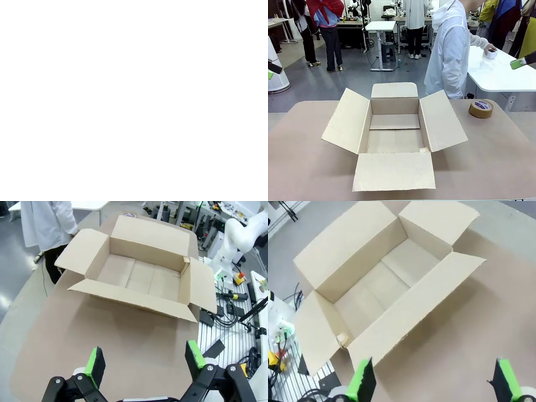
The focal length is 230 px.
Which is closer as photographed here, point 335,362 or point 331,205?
point 335,362

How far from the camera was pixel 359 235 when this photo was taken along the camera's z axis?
65.0cm

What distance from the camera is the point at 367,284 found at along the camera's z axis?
735 millimetres

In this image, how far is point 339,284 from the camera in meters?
0.700

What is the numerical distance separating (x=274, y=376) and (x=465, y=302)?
837 millimetres

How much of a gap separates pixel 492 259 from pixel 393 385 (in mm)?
414

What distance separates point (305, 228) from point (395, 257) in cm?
298.3

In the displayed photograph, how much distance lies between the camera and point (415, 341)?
552 mm

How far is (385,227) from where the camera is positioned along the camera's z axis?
2.142 feet

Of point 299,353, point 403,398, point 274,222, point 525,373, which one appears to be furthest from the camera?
point 274,222

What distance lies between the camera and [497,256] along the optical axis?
564 mm

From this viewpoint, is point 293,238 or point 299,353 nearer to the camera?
point 299,353

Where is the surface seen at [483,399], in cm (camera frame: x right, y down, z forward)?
(16.5, 20.1, 41.4)

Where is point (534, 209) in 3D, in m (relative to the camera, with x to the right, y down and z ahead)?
(1.086, -0.770, 1.542)

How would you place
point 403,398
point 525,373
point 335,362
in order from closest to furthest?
point 525,373 < point 403,398 < point 335,362

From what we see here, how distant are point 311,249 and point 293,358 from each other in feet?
1.747

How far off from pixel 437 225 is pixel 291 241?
321.1 centimetres

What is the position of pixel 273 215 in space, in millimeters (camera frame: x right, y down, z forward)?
(-2365, -1559, 3455)

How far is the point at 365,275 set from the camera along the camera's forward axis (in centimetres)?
75.8

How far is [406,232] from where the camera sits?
717mm

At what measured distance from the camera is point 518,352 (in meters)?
0.428

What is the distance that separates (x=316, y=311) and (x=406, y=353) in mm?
276

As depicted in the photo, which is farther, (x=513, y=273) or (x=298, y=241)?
(x=298, y=241)
